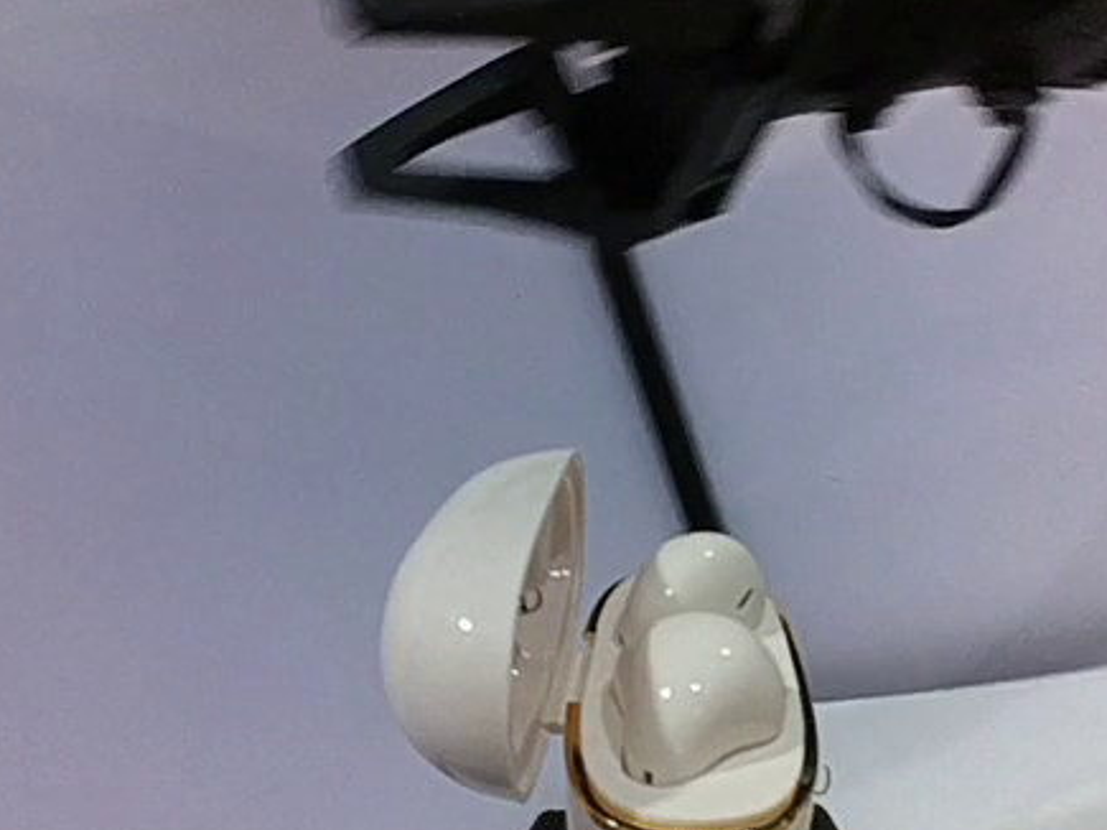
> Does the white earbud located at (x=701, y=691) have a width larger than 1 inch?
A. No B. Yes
A
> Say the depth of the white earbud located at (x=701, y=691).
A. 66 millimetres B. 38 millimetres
A
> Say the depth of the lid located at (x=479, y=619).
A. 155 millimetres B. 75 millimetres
B
